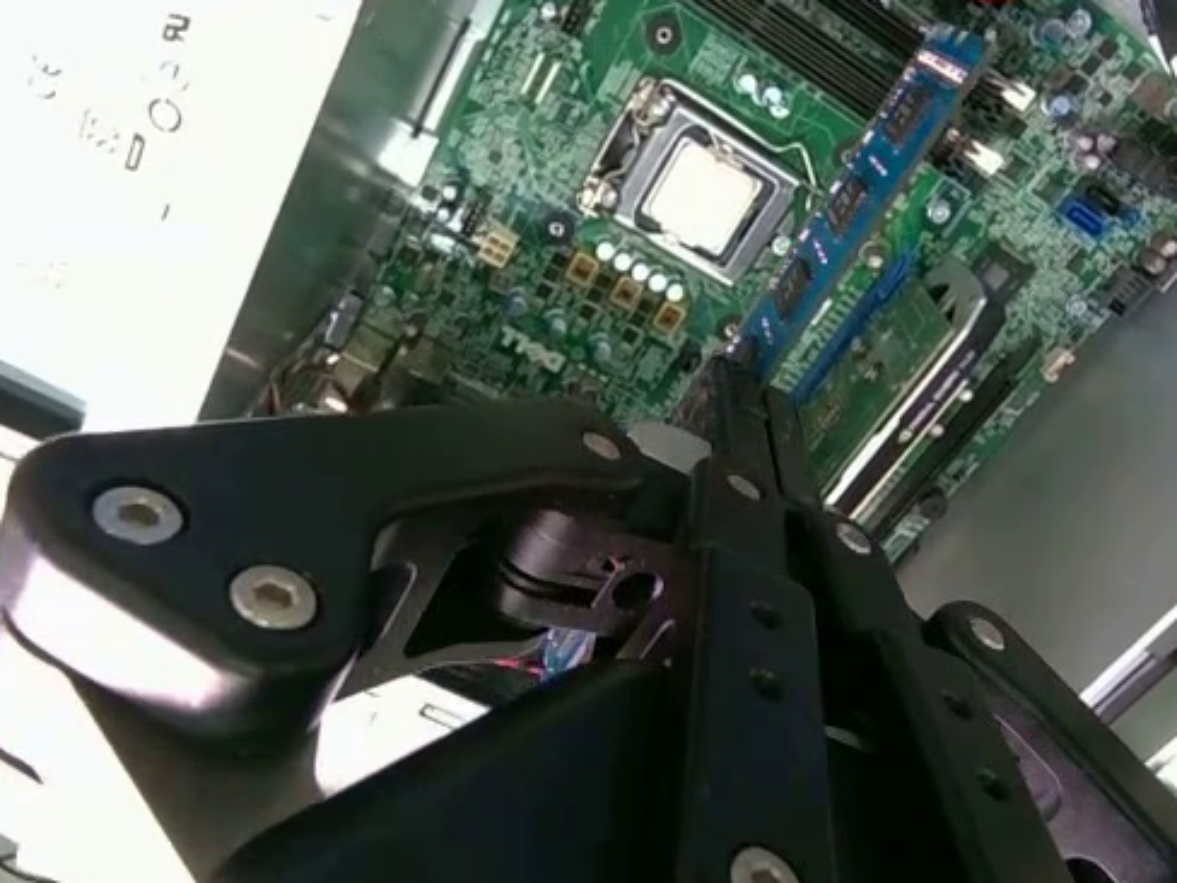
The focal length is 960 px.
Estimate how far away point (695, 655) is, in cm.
8.6
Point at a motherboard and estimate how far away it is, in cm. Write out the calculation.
Location: (729, 131)
Edge pixels: (442, 118), (1136, 306)
Apparent span = √((1136 − 442)² + (306 − 118)²) = 719 px
True span ≈ 25.7 cm
Distance from the camera = focal length × true span / apparent span = 960 × 25.7 / 719 = 34.3 cm
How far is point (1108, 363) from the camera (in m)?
0.351
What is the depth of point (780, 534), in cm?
12.0
